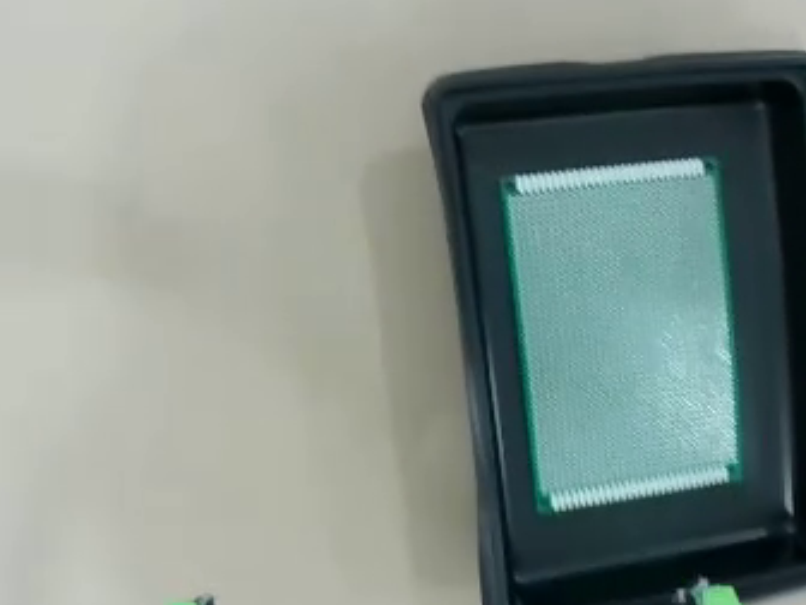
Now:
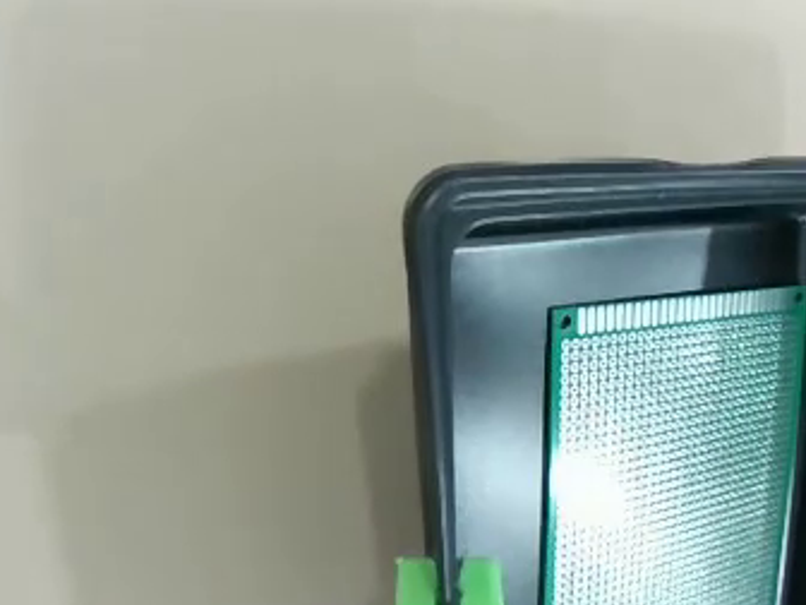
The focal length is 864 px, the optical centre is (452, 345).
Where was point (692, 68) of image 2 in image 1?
out of view
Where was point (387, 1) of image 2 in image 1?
out of view
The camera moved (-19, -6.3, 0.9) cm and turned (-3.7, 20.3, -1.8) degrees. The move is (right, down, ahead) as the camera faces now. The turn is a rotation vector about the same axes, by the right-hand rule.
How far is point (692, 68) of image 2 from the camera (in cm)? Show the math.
Match in image 1: out of view, so can't triangulate
Estimated depth ≈ 23.4 cm
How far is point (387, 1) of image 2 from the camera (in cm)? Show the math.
Match in image 1: out of view, so can't triangulate
Estimated depth ≈ 19.4 cm
